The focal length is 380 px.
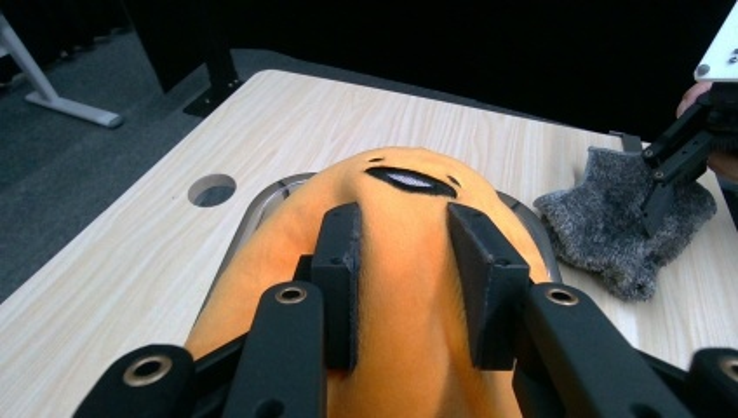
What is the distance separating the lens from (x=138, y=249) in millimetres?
347

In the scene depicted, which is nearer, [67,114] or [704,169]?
[704,169]

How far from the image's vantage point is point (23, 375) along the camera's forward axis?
0.894 feet

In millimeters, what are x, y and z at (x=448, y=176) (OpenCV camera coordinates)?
(26, -11, 126)

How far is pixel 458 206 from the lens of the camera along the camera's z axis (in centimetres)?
10.6

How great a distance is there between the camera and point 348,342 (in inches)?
3.02

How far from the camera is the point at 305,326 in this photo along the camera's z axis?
0.06 m

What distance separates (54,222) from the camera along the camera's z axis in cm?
122.9

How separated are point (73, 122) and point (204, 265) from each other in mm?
1725

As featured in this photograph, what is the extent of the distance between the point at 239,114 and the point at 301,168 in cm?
14.1

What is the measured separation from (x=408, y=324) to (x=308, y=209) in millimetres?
54

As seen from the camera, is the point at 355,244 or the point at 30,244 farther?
the point at 30,244

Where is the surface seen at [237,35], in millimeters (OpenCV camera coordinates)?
(-541, -713, 1546)

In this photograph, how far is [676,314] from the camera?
1.015ft

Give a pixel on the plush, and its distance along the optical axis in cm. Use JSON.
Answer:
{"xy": [401, 291], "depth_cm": 8.8}

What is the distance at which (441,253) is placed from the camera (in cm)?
9.6

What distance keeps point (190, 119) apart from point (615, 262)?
1.68m

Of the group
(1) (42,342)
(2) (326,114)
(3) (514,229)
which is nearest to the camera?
(3) (514,229)
